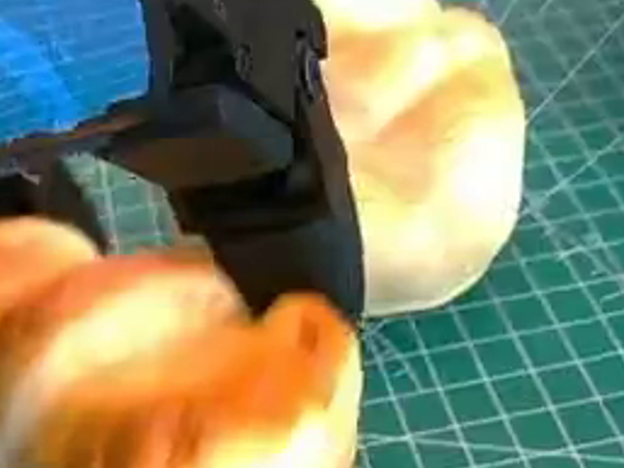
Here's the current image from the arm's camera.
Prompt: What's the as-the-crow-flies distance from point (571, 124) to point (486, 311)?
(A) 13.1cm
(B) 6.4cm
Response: (B) 6.4cm

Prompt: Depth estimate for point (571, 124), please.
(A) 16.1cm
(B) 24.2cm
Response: (B) 24.2cm

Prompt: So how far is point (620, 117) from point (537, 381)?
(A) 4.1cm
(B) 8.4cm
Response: (B) 8.4cm

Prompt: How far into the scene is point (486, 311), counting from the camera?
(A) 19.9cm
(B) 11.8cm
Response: (A) 19.9cm

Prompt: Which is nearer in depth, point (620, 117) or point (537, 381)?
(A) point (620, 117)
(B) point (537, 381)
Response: (B) point (537, 381)

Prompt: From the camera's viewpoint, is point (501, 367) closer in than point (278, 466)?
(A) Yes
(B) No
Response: (B) No

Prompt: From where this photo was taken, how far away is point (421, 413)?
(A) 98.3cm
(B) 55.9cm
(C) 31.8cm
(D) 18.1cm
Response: (D) 18.1cm

